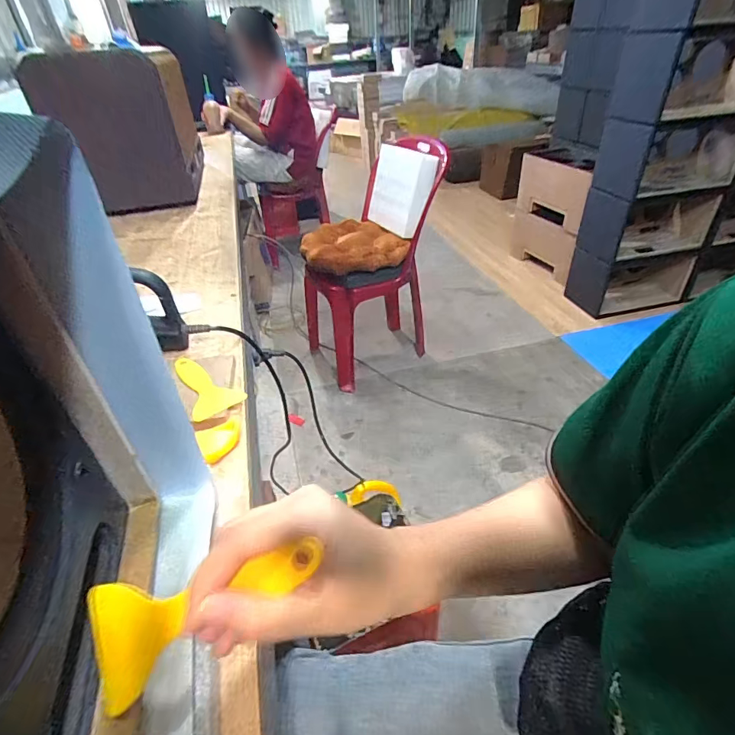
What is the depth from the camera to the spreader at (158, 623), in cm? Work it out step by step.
Opposite edges: (101, 701), (320, 542)
Real size across the line of sight ≈ 13.0 cm
Size in the image = √((320 - 101)² + (701 - 542)²) = 271 px
Focal length ≈ 430 px
Depth = focal length · real size / size in the image = 430 · 13.0 / 271 = 20.6 cm
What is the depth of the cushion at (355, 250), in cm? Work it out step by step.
Opposite edges: (301, 255), (410, 240)
Real size across the line of sight ≈ 38.6 cm
Size in the image = √((410 - 301)² + (255 - 240)²) = 110 px
Depth = focal length · real size / size in the image = 430 · 38.6 / 110 = 150.9 cm
